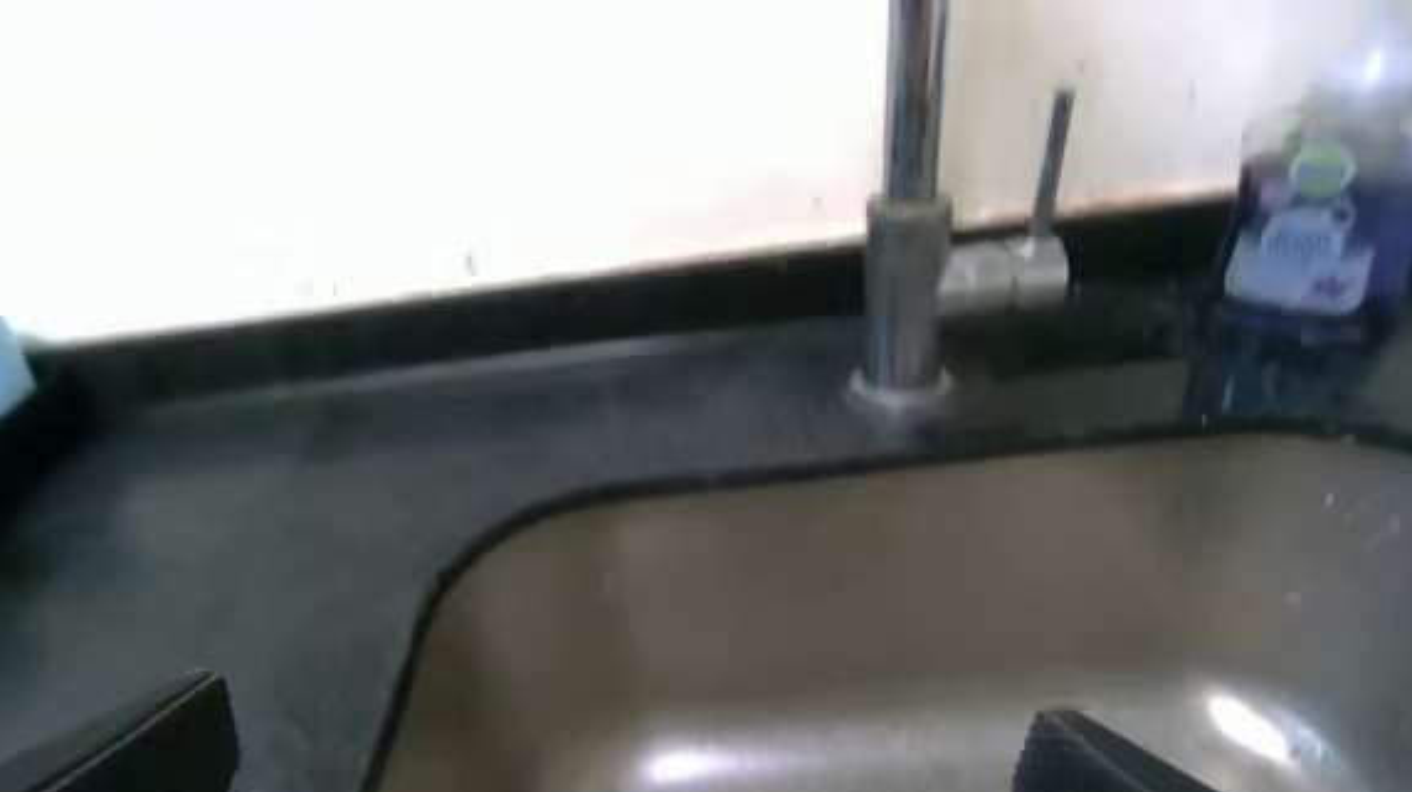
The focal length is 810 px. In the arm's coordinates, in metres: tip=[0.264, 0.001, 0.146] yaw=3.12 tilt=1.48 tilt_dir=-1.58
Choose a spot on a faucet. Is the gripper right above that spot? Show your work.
Faucet: pixel (909, 223)
Going straight down, the gripper lands: below the image
Gap right in the image ~ 0.114 m
Gap up in the image ~ 0.297 m
Image right, in the arm's axes = (cos(yaw), sin(yaw)) = (cos(3.12), sin(3.12)) = (-1.000, 0.022)
Image up, in the arm's axes = (-sin(yaw), cos(yaw)) = (-0.022, -1.000)
Move = gap right * image right + gap up * image up = 0.114 * (-1.000, 0.022) + 0.297 * (-0.022, -1.000) = (-0.121, -0.294) m
New position = tip + move = (0.264, 0.001) + (-0.121, -0.294) = (0.143, -0.293) m
Distance to move = sqrt((-0.121)**2 + (-0.294)**2) = 0.318 m
Lined up (within 0.02 m)? 0.318 >= 0.02, so no
